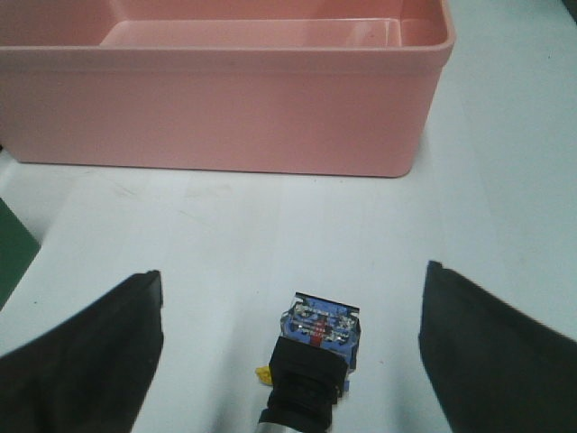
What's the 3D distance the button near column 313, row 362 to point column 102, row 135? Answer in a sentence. That's roughly 21.2 centimeters.
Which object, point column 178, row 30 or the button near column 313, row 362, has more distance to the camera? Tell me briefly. Point column 178, row 30.
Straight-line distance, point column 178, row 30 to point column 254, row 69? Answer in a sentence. I'd say 27.5 centimeters.
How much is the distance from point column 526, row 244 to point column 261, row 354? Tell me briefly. Approximately 16.5 centimeters.
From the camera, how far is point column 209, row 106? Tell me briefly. Roughly 26.8 centimeters from the viewpoint.
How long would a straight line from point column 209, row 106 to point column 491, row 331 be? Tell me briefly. Around 21.9 centimeters, point to point.
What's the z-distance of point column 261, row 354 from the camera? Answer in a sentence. The depth is 23.0 centimeters.
